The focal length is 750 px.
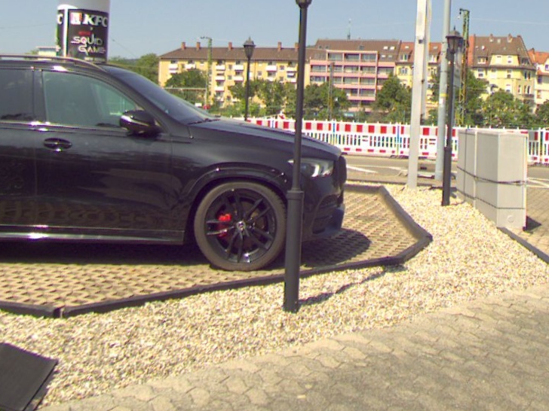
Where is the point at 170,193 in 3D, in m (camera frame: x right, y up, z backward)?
(-0.86, 0.11, -6.30)

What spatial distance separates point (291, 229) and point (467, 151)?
4.47 m

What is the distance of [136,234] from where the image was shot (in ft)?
20.8

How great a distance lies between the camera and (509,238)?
25.9 feet

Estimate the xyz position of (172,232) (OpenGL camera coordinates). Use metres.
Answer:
(-0.86, -0.21, -6.46)

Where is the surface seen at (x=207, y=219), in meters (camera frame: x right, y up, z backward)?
(-0.55, -0.10, -6.28)

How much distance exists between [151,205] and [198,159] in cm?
52

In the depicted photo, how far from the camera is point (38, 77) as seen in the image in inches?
249

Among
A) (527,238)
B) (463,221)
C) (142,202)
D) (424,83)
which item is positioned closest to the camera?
(142,202)

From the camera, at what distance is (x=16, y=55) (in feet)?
21.3

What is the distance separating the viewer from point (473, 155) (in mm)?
9771

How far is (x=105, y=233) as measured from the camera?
641 cm

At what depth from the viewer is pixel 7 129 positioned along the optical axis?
20.4 ft

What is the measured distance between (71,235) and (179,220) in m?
0.89

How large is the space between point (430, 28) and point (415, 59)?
1.59 feet

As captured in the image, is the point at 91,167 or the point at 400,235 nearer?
the point at 91,167

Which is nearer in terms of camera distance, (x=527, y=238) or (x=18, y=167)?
(x=18, y=167)

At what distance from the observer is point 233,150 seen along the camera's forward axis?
20.6ft

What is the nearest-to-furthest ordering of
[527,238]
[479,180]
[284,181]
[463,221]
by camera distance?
[284,181], [527,238], [463,221], [479,180]

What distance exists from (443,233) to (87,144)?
3852mm

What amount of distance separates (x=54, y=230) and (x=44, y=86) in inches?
47.7

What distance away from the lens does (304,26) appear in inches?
190
